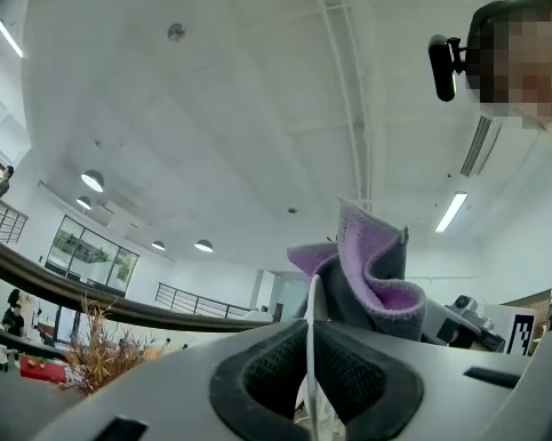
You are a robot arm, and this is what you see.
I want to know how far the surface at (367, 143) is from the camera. I'd estimate 215.0 cm.
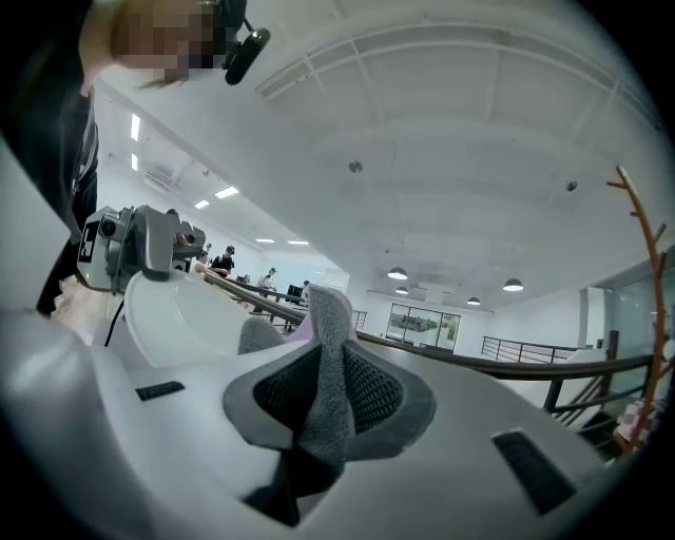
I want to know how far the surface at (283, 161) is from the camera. I'd estimate 221.9 cm.
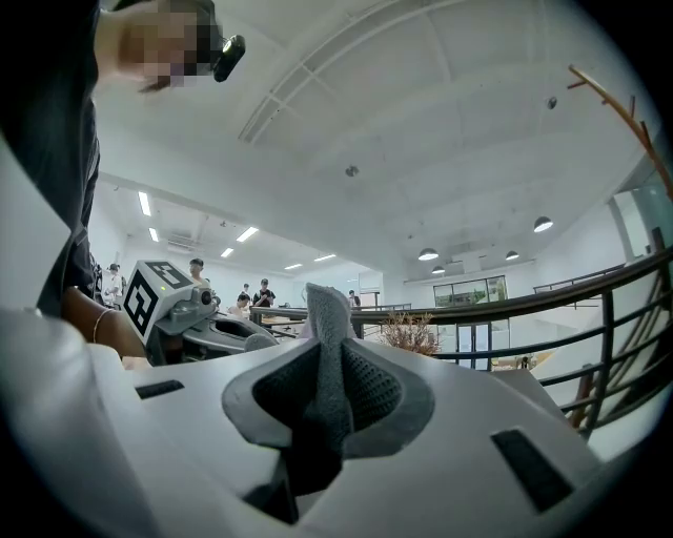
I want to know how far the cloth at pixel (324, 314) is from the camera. I'd estimate 10.6 cm.
